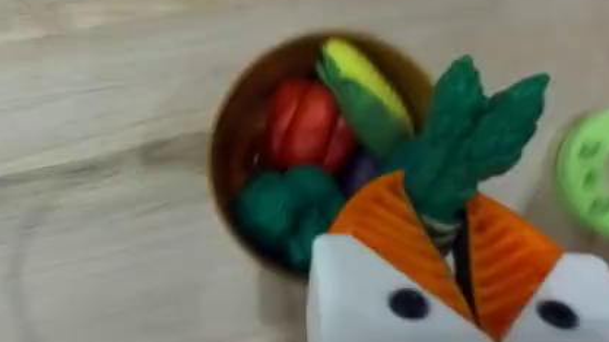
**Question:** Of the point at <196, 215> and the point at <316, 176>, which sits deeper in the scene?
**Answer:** point at <196, 215>

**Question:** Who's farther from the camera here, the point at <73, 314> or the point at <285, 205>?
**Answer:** point at <73, 314>

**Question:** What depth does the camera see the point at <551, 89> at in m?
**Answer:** 0.407

